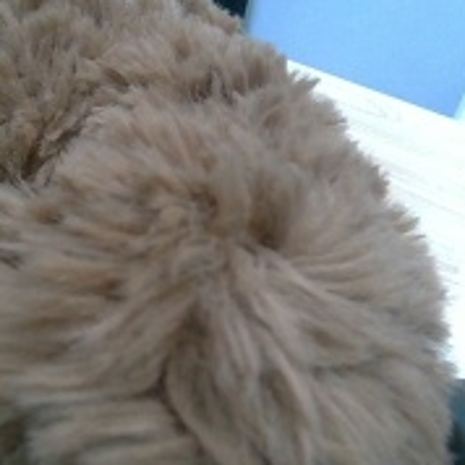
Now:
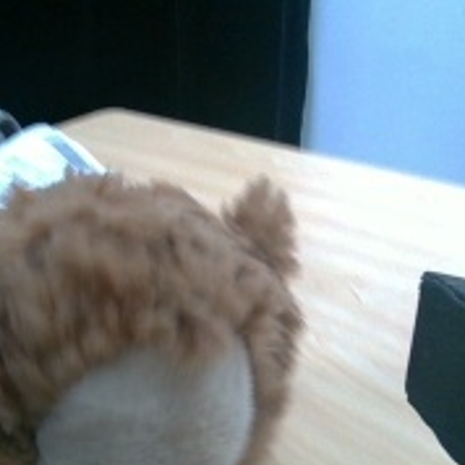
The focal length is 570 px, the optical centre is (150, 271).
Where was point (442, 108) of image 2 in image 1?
[375, 54]
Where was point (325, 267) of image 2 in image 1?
hidden
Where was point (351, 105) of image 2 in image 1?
[287, 36]
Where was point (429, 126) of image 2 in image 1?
[359, 71]
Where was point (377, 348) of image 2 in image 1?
hidden
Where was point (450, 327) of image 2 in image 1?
on the gripper
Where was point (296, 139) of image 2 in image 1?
hidden
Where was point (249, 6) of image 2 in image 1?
out of view
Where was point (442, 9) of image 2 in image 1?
out of view
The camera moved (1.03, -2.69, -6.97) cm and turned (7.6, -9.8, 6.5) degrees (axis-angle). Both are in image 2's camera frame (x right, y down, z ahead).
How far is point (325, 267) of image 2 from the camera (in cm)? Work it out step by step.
In image 1: hidden, so can't triangulate
Depth by eye ≈ 39.8 cm
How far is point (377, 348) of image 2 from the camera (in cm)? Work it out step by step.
In image 1: hidden, so can't triangulate
Depth by eye ≈ 32.0 cm
